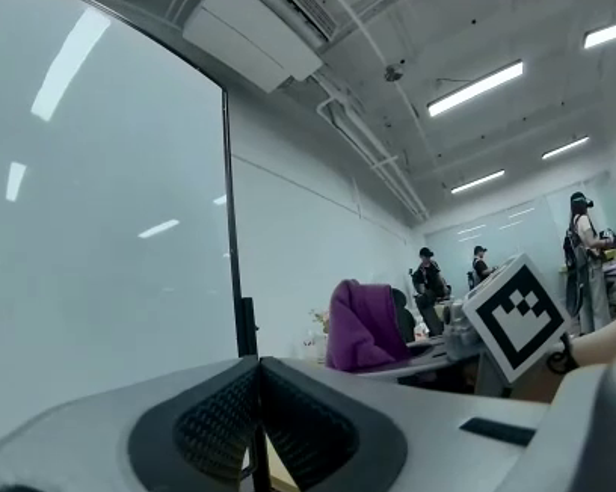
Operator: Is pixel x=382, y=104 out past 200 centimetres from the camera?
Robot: yep
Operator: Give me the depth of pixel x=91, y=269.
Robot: 20 centimetres
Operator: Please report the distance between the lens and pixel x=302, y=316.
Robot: 157 centimetres
